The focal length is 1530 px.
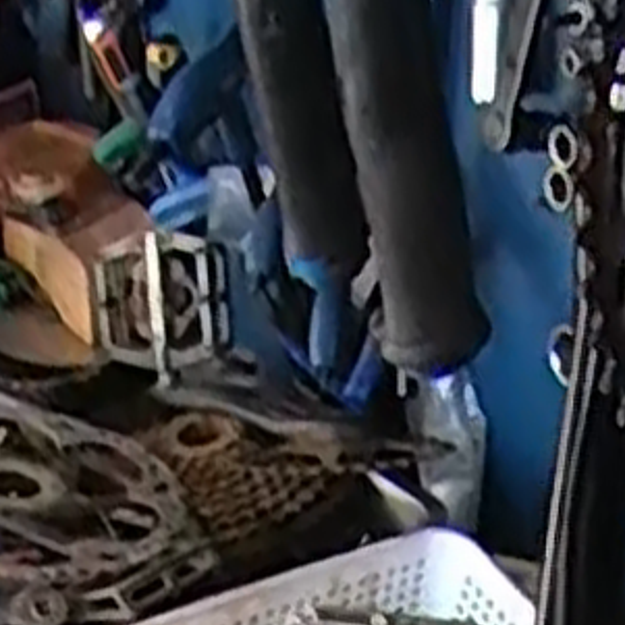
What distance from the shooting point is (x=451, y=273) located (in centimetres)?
58.3

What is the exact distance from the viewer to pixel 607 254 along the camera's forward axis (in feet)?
1.214

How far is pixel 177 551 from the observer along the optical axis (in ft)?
2.698

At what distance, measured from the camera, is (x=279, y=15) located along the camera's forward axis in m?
0.595

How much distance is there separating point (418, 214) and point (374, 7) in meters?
0.082

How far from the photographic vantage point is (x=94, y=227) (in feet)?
4.134

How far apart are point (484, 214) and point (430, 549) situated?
0.185 m

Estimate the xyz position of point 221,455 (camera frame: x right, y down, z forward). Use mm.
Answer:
(-56, 87, 927)

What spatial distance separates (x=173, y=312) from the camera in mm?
1029

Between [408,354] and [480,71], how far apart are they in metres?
0.261

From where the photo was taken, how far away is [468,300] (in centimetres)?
59.0

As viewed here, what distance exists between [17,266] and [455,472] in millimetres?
581

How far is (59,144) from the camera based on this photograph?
1.318 metres

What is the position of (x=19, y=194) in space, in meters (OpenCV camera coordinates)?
(-0.242, -0.098, 1.270)

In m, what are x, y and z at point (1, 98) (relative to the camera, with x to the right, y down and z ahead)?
(-0.277, -0.189, 1.370)

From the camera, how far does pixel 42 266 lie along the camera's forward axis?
137.6cm
